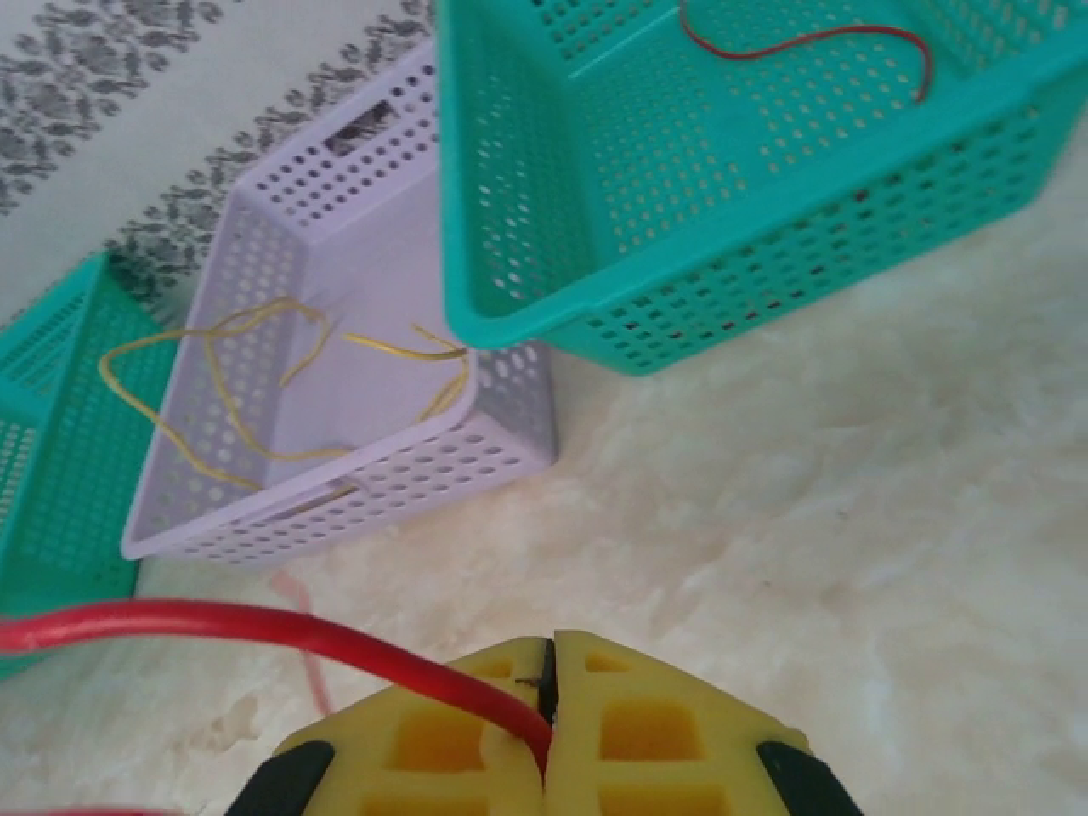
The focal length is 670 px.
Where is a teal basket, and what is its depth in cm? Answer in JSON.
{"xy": [651, 196], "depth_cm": 39.0}
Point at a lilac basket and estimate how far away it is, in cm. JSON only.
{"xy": [330, 225], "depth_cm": 58.3}
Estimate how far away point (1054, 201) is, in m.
0.268
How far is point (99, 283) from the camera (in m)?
0.564
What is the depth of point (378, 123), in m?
0.512
